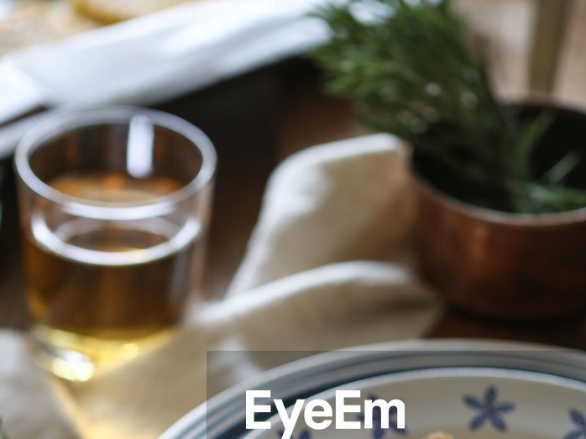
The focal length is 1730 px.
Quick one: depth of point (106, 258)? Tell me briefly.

From the lens, point (106, 258) is about 0.654m away.

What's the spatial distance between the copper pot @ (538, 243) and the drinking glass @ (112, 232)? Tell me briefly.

Measured point to point, the copper pot @ (538, 243) and the drinking glass @ (112, 232) are 0.162m apart.

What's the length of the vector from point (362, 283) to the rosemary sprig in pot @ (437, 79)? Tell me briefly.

distance from point (362, 283) to the rosemary sprig in pot @ (437, 79) is roughly 0.085m

